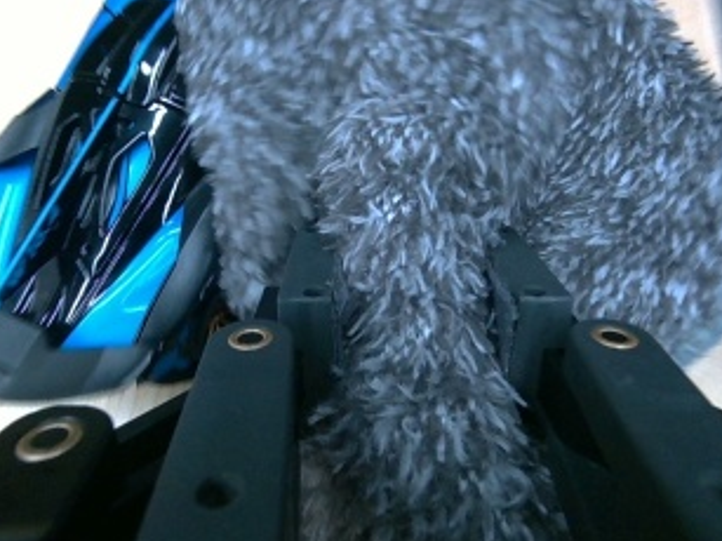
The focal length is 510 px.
What's the distance between the fuzzy grey cloth at <480, 168> and the spot at pixel <288, 191>?
=> 3.7 cm.
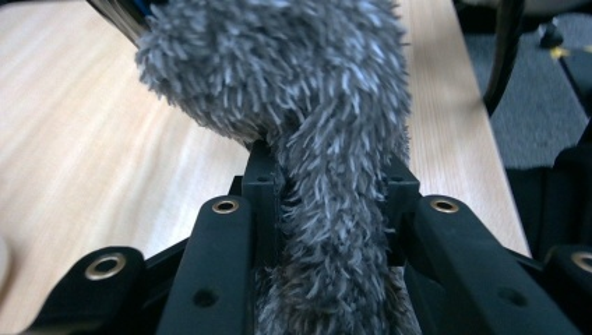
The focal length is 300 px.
What's the distance between the spot at pixel <446, 200> and the grey fuzzy cloth at <300, 90>?
=> 4.8 cm.
